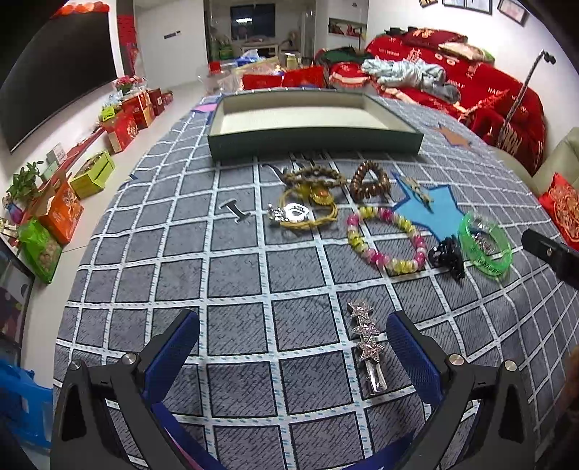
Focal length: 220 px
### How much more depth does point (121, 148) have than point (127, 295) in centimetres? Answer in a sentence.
Point (121, 148) is 136.0 centimeters farther back.

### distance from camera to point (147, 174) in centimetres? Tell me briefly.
About 23.6 centimeters from the camera.

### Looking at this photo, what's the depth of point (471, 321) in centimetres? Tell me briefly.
About 12.7 centimeters from the camera.

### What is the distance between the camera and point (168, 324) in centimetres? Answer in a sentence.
I'd say 12.8 centimeters.

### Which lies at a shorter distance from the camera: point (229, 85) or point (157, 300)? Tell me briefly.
Point (157, 300), I think.

